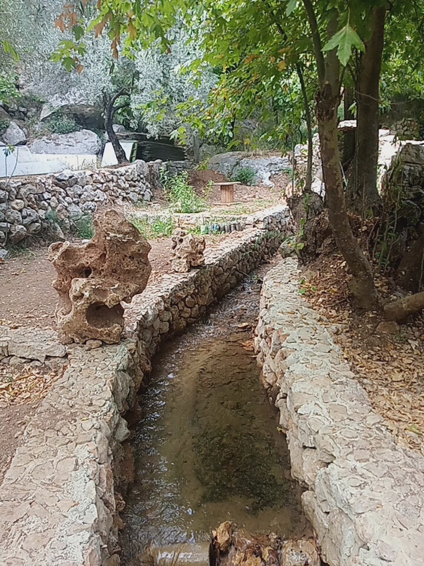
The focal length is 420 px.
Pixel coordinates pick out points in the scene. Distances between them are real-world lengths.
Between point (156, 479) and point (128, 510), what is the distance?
0.30m

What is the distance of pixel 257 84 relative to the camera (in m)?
4.70

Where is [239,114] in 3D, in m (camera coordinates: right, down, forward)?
(0.32, -1.96, 4.87)

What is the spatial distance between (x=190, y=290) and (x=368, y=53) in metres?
3.19

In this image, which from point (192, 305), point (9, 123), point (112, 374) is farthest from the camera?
point (9, 123)

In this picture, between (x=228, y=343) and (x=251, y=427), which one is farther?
(x=228, y=343)

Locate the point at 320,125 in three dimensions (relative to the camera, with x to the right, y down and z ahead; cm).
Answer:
(68, -98, 260)

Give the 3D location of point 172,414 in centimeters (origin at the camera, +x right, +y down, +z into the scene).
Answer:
(-33, 109, 348)

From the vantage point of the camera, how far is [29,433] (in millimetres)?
2488

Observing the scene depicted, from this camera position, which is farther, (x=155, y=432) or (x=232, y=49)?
(x=232, y=49)

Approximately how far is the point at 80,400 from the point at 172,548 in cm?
106

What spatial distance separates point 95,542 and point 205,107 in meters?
4.71

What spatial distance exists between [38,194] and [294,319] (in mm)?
6184

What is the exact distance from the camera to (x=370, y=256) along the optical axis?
4.13 metres

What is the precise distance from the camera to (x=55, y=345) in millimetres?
3512

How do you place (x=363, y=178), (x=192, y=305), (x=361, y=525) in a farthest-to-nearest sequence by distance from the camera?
(x=192, y=305) → (x=363, y=178) → (x=361, y=525)

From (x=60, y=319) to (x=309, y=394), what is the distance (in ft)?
6.95

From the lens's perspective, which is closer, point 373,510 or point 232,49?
point 373,510

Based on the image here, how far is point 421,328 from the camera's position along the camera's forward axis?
3.34m

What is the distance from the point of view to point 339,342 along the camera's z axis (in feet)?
10.6

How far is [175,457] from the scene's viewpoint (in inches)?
118

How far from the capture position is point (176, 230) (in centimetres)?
630

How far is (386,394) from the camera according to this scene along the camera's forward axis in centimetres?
264
